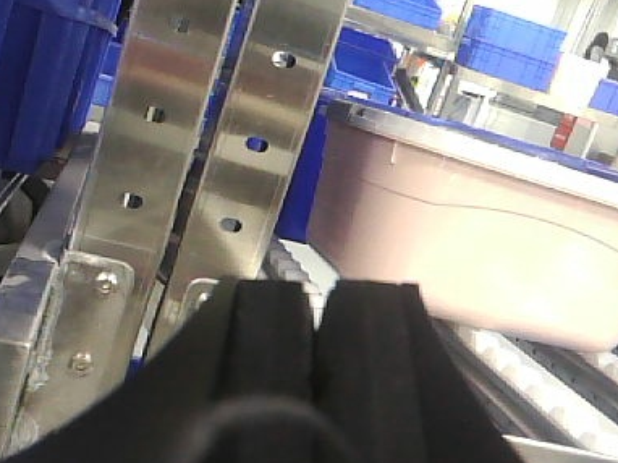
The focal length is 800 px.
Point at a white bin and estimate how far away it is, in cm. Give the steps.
Location: (497, 238)
Endpoints: (460, 322), (515, 151)
Apparent span = √((515 - 460)² + (322 - 151)²) = 180 px
Physical span ≈ 15.6 cm
Distance from the camera = focal length × physical span / apparent span = 800 × 15.6 / 180 = 69.3 cm
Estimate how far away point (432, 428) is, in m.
0.08
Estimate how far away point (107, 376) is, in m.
0.44
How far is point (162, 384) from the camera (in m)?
0.09
